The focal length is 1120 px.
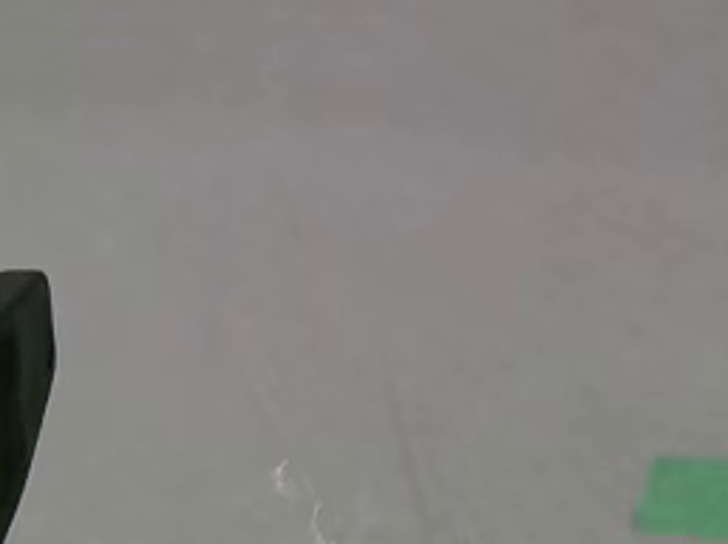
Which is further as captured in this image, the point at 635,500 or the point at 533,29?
the point at 533,29

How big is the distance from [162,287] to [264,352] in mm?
32

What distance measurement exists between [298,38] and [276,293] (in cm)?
7.1

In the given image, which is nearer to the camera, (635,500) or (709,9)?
(635,500)

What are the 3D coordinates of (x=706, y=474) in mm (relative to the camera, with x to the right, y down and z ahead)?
(84, 49, 279)

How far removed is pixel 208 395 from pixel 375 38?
0.105 metres

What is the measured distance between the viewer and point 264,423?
28.4cm

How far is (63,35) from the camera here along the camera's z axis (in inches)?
12.02

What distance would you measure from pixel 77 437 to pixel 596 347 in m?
0.133

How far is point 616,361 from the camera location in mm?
284

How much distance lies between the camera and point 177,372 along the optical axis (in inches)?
11.32

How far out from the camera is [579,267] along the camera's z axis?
0.947 ft

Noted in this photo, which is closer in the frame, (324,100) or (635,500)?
(635,500)

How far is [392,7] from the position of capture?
0.995 feet

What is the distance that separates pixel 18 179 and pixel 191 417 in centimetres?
8.0

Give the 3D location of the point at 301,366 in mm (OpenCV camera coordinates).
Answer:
(-16, 24, 287)

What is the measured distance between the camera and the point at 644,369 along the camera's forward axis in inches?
11.17

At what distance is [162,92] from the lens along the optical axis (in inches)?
11.86

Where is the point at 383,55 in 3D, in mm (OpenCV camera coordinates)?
(5, -60, 301)

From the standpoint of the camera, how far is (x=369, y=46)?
301mm
